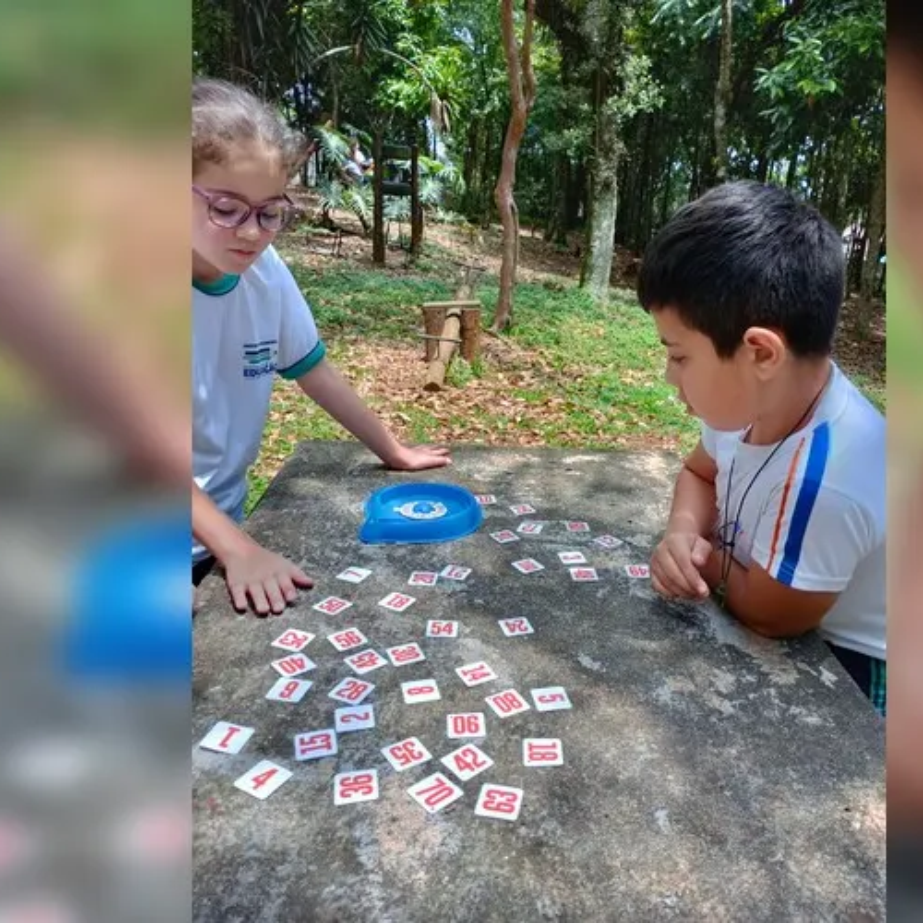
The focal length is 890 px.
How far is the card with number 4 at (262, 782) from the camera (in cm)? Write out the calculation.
Endpoints: (233, 784), (292, 773)
Real size ≈ 8.0 cm
Size in pixels = √((292 - 233)² + (784 - 773)²) = 60 px
Depth = focal length × real size / size in pixels = 890 × 8.0 / 60 = 118.7 cm
